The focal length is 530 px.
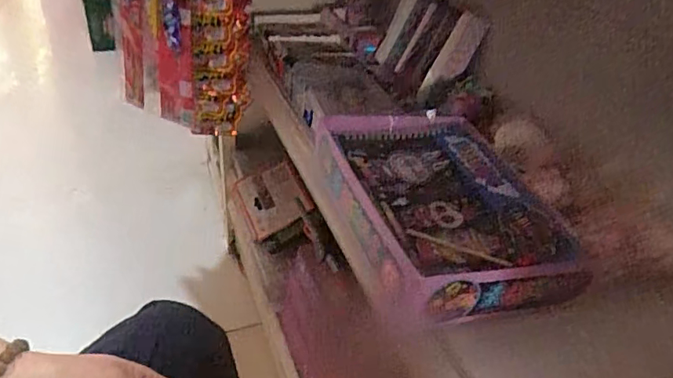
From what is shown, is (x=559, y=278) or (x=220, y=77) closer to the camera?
(x=559, y=278)

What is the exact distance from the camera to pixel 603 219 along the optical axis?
1.784ft

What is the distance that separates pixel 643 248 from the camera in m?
0.541

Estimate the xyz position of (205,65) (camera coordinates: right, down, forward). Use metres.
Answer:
(-0.230, -0.217, 0.927)

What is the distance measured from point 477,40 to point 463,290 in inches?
20.06

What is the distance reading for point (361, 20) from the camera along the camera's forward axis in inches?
36.96

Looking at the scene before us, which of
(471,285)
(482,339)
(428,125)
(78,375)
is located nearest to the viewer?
(78,375)

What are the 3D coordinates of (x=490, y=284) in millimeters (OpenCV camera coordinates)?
(133, 82, 454)

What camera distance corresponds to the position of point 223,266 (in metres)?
1.271

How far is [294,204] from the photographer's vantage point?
3.105 ft

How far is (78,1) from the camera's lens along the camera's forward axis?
240.5 cm

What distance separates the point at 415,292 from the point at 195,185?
195.4 cm

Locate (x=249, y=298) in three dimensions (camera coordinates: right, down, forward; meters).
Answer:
(-0.197, 0.249, 1.198)

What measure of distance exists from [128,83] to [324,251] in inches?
21.30

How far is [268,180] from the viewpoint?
102.2cm

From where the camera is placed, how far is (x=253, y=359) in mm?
1084

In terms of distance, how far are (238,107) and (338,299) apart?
446mm

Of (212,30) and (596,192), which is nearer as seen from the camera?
(596,192)

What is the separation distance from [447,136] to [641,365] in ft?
1.083

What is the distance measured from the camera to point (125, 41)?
3.103 ft

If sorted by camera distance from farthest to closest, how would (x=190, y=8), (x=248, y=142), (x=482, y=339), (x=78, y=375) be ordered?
(x=248, y=142) → (x=190, y=8) → (x=482, y=339) → (x=78, y=375)

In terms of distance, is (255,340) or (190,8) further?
(255,340)

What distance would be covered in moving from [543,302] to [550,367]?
0.105m
